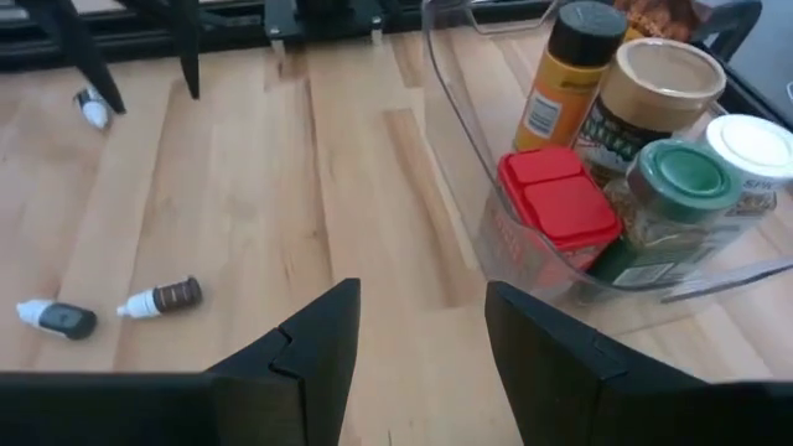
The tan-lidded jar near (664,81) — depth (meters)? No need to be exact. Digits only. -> 0.22
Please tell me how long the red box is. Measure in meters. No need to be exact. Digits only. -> 0.07
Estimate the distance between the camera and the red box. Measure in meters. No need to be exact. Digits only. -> 0.21
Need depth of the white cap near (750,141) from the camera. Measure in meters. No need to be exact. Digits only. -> 0.19
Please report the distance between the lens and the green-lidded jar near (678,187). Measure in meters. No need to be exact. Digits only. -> 0.18
